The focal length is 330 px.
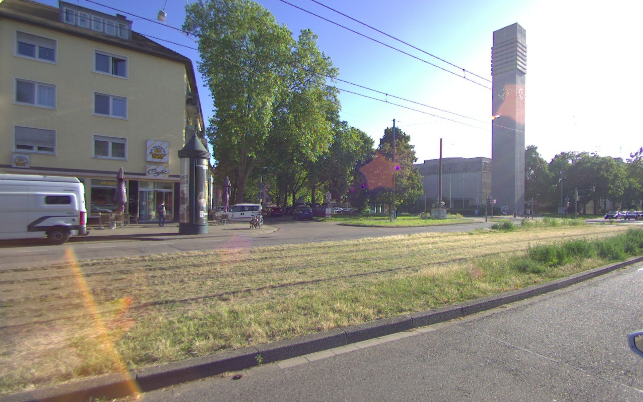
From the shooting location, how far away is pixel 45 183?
13.8m

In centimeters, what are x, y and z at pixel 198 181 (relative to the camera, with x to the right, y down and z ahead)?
(-681, -116, 1792)

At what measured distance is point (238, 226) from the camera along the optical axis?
20748mm

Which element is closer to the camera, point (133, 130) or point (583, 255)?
point (583, 255)

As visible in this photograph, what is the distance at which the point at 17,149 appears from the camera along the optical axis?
20.3 metres

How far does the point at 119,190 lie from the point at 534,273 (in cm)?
2314

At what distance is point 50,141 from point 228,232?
14.8 metres

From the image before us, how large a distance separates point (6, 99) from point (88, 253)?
19.2 meters

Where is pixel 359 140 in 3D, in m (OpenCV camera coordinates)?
(5.95, -10.18, 55.34)

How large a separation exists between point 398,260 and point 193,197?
13367mm

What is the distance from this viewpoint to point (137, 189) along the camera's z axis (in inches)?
970

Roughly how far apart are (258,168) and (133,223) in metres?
36.8

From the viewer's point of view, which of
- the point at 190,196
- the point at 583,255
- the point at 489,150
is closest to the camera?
the point at 583,255

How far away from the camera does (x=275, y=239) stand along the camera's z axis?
13.3 metres

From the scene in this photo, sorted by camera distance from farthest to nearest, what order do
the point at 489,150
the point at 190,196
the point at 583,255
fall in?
the point at 489,150 > the point at 190,196 > the point at 583,255

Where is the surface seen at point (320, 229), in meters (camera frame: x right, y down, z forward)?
(-0.20, 1.48, 19.60)

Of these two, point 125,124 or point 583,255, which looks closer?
point 583,255

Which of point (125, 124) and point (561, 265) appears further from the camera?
point (125, 124)

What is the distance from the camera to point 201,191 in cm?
1812

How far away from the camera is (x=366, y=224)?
2454 centimetres

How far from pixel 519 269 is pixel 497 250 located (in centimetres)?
298

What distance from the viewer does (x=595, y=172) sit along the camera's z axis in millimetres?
78094

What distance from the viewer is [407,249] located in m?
9.84
